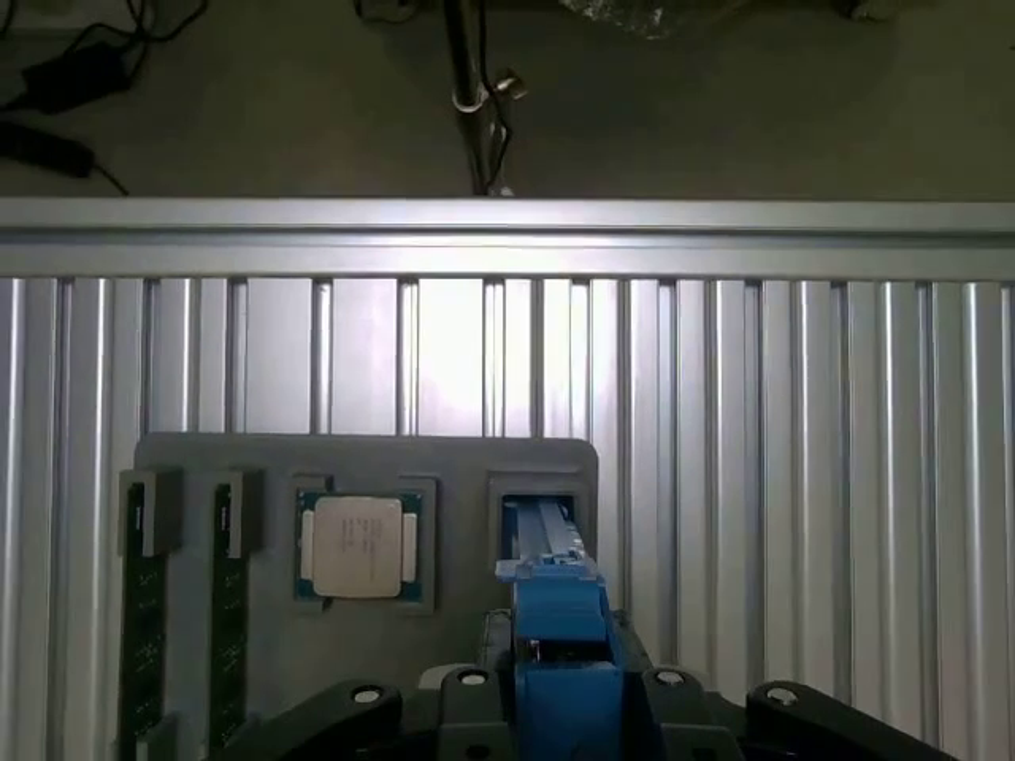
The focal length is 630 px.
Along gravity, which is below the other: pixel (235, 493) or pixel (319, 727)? Pixel (235, 493)
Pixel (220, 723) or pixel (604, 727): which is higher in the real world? Pixel (604, 727)
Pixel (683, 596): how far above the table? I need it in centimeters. About 0.0 cm
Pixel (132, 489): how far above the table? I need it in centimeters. About 3.0 cm
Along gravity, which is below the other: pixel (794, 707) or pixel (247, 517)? Pixel (247, 517)
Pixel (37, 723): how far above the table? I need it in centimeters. About 0.0 cm
